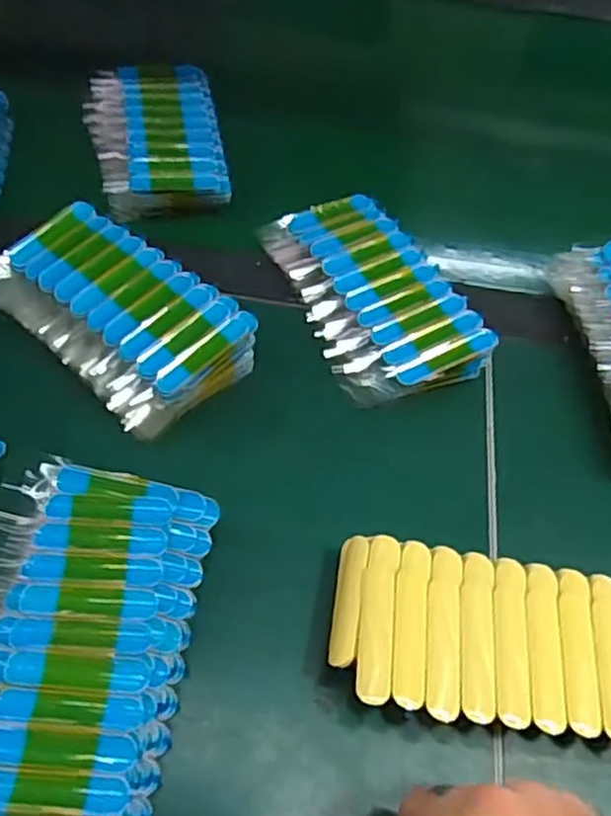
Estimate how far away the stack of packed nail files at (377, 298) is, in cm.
46.4
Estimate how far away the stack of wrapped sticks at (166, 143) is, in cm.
54.6
